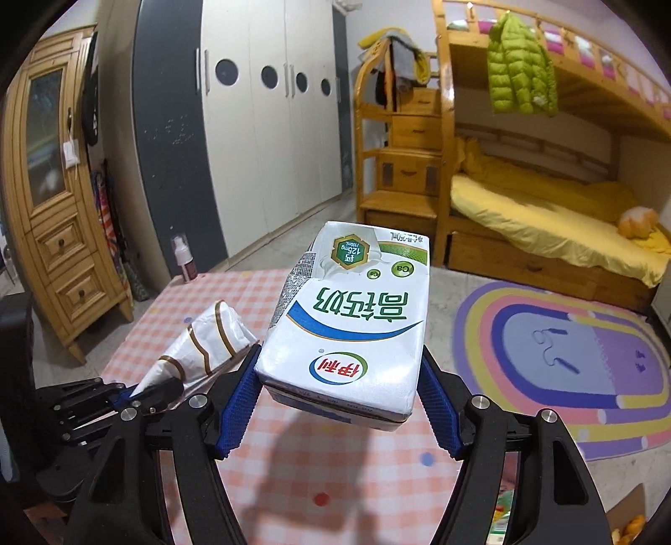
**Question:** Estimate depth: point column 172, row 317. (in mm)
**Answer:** roughly 365 mm

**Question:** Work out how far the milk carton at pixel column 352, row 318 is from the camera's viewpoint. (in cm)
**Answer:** roughly 11.8 cm

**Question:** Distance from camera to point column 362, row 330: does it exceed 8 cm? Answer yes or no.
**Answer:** yes

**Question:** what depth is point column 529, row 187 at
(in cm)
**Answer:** roughly 153.5 cm

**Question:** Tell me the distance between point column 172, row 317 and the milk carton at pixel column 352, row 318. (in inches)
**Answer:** roughly 14.9 in

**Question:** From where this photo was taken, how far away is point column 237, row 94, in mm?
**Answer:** roughly 1053 mm

